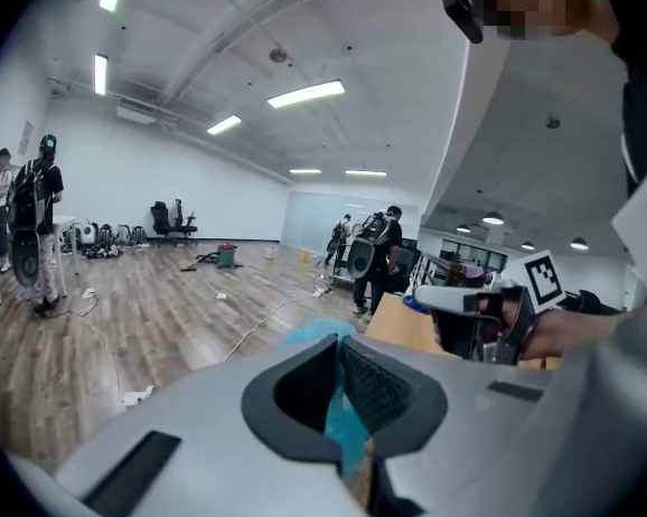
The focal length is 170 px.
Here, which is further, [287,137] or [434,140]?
[287,137]

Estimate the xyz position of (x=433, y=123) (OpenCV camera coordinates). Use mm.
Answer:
(2273, -2829, 2519)

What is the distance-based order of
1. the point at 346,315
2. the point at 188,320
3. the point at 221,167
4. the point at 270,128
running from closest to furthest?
the point at 188,320
the point at 346,315
the point at 270,128
the point at 221,167

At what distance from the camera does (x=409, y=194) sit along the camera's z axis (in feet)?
16.73

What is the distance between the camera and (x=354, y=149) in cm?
451.2

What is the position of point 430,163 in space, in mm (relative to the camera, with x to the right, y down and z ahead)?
(3189, -2850, 4099)

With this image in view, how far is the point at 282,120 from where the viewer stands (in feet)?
11.45

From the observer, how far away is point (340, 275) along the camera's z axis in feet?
10.52

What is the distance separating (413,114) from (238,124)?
4403 millimetres

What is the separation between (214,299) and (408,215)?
5.67m

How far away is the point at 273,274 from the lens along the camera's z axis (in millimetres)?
3230

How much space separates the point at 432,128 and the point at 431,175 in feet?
7.49

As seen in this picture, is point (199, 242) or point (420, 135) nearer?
point (420, 135)

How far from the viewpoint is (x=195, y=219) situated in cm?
427.3

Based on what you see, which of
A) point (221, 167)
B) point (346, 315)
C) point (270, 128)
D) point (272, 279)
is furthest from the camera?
point (221, 167)

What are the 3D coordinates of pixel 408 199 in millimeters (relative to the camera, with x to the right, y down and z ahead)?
(2852, -1995, 5133)

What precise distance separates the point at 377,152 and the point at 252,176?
427.4cm

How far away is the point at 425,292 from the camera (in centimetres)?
18.5

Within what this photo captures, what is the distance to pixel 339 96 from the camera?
2.49 metres

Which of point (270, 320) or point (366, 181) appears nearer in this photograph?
point (270, 320)

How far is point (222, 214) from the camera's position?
495.5 centimetres

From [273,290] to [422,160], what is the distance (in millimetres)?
5230

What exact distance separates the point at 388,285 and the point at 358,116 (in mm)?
3637
